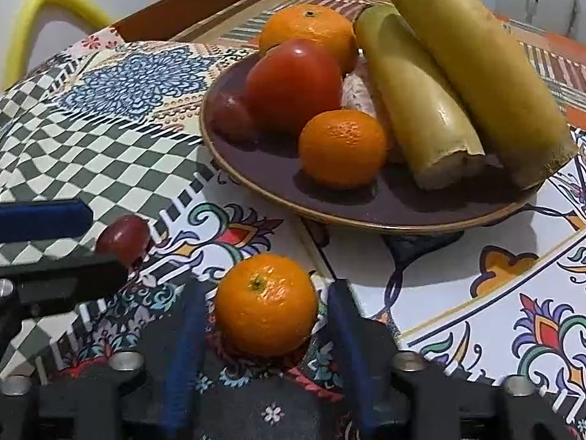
What width must the gripper clear to close on the loose orange mandarin at <266, 304>, in centimetres?

3.2cm.

